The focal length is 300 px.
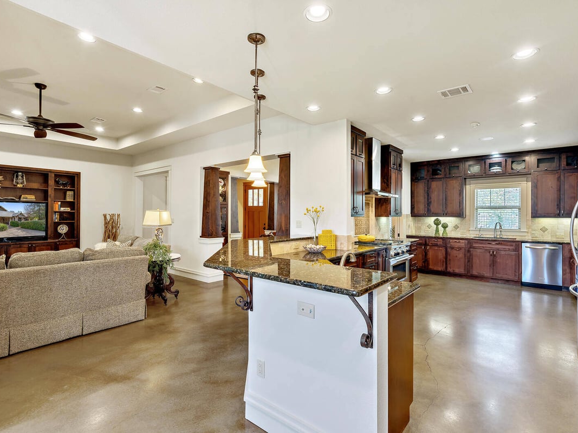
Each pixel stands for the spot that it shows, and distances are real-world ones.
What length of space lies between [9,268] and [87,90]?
2.58 meters

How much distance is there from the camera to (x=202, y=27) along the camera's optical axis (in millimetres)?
2166

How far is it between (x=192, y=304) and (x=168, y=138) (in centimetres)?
340

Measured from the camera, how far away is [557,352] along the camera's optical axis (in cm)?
290

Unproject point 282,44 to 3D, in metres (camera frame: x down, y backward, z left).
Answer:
(-1.36, -2.36, 0.05)

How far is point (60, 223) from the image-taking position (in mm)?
6841

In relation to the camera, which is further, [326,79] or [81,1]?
[326,79]

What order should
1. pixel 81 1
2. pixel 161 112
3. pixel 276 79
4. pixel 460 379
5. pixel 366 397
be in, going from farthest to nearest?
pixel 161 112
pixel 276 79
pixel 460 379
pixel 81 1
pixel 366 397

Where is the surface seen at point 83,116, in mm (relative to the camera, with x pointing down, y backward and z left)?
(-1792, -5493, 3670)

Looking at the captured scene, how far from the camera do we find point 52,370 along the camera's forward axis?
268 centimetres

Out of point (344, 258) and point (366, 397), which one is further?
point (344, 258)

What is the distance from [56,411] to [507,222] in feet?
25.7

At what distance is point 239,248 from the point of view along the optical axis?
2.75 metres

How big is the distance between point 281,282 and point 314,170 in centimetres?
293

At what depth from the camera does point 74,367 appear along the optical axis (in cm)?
273

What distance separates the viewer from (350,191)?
4196 millimetres

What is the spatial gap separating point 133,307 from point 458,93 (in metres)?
4.60

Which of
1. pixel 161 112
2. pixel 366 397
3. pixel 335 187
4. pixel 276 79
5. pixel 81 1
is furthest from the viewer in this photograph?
pixel 161 112

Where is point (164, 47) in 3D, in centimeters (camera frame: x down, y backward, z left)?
(-134, -241, 98)

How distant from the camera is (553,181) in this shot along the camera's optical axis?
562 cm

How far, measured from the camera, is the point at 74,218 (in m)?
7.00

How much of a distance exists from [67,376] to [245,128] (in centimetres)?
403

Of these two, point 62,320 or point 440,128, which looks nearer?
point 62,320
